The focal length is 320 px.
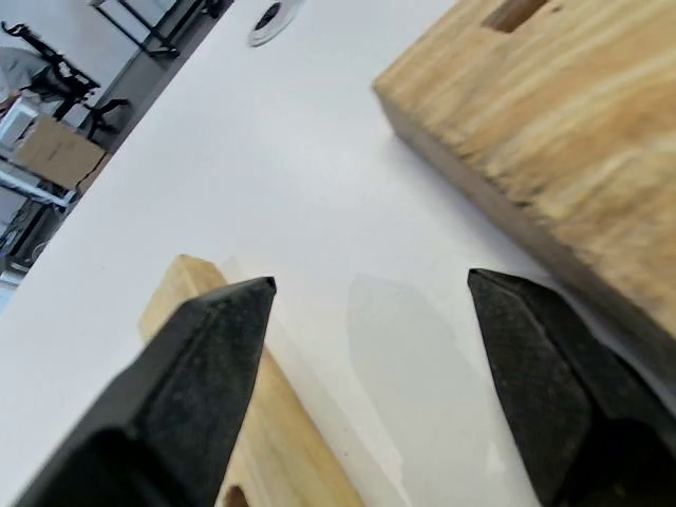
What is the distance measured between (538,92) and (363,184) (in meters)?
0.07

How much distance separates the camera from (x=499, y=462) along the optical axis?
79 mm

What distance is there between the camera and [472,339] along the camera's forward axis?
0.307 feet

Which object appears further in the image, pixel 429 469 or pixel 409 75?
pixel 409 75

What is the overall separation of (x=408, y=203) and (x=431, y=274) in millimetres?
31

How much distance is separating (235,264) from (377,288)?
84mm

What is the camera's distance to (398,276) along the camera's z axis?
0.11 m

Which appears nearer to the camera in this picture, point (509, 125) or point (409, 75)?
point (509, 125)

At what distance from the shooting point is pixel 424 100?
0.348ft

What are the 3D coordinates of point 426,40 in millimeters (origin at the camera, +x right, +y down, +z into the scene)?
(25, -84, 118)

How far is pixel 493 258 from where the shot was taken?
99mm

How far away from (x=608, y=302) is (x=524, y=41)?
0.07 m

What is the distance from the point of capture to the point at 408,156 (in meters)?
0.13

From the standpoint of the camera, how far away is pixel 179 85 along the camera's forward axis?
1.069 feet

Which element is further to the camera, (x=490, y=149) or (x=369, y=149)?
(x=369, y=149)

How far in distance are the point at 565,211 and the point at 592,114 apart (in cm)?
2.4

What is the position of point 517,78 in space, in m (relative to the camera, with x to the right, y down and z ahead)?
(0.043, -0.052, 0.086)

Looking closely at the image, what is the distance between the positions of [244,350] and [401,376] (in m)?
0.05

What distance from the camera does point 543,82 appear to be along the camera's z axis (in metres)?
0.08

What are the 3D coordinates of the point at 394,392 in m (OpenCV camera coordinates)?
(0.011, 0.038, 0.098)

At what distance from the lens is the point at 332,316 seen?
12.0 centimetres
